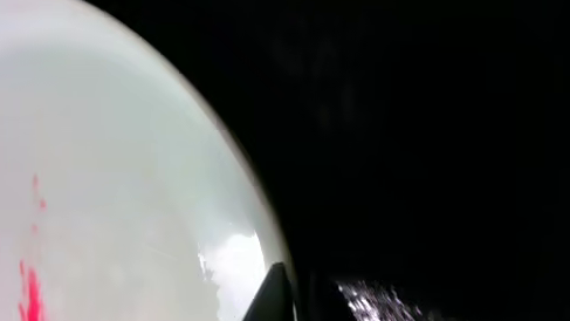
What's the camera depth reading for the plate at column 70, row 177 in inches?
About 4.5 inches.
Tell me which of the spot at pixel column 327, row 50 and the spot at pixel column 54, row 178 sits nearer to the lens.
The spot at pixel column 327, row 50.
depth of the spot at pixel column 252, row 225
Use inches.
About 4.0 inches.
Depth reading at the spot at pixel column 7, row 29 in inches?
About 4.4 inches.
